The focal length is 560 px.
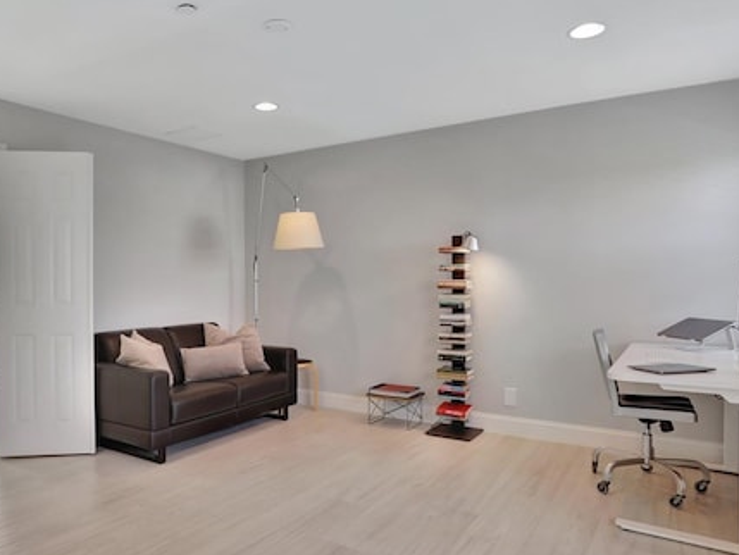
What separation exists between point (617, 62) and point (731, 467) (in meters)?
2.69

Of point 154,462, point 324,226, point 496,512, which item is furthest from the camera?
point 324,226

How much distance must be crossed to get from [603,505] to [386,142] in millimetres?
3384

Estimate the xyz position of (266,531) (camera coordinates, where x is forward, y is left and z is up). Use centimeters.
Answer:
(276, 53, -128)

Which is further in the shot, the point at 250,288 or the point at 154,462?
the point at 250,288

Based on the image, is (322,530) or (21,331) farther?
(21,331)

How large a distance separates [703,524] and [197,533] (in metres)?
2.59

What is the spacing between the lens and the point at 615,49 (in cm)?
330

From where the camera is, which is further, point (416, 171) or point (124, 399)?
point (416, 171)

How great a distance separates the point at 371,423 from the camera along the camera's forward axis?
4.89 m

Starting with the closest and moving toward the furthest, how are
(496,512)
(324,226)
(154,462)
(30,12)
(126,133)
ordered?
(30,12) → (496,512) → (154,462) → (126,133) → (324,226)

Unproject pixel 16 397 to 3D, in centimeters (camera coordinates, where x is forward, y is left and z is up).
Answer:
(375, 252, -85)

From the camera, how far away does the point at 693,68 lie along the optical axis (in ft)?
12.0

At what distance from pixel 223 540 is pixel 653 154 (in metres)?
3.76

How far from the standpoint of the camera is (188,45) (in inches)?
118

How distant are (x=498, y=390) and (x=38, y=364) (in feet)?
11.6

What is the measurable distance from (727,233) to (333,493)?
3.09m

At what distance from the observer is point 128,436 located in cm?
380

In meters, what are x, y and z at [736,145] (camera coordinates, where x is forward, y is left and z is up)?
(3.92, -2.40, 0.87)

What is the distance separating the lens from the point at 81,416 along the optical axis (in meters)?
3.88

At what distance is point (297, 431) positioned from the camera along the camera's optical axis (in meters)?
4.58

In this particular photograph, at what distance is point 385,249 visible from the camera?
520cm

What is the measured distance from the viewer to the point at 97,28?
2.74m
